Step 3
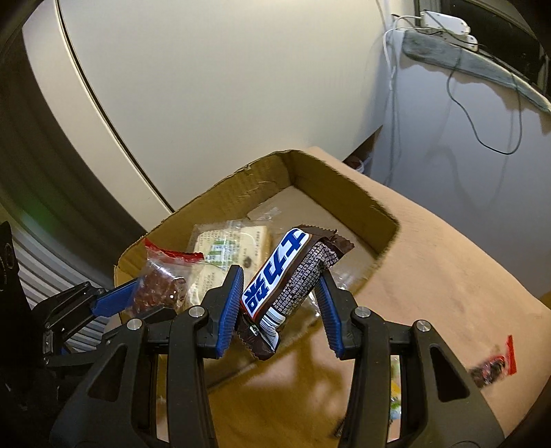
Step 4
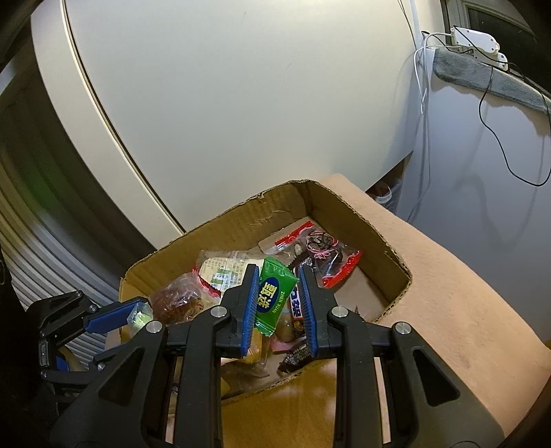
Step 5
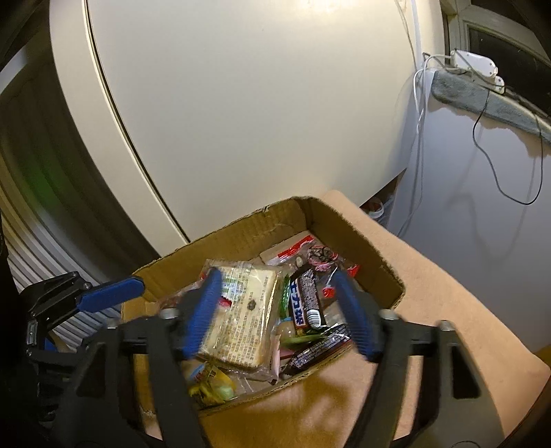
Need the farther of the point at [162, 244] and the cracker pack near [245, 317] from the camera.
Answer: the point at [162, 244]
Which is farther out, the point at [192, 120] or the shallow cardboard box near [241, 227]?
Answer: the shallow cardboard box near [241, 227]
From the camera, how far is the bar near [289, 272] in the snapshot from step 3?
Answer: 0.100 m
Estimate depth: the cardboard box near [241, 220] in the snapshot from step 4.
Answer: 0.240 m
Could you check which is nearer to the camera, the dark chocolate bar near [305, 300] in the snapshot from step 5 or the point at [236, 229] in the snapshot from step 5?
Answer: the dark chocolate bar near [305, 300] in the snapshot from step 5
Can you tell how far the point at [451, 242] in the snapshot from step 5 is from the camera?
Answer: 0.528 m
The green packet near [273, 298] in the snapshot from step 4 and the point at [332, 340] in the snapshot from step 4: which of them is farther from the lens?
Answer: the green packet near [273, 298] in the snapshot from step 4
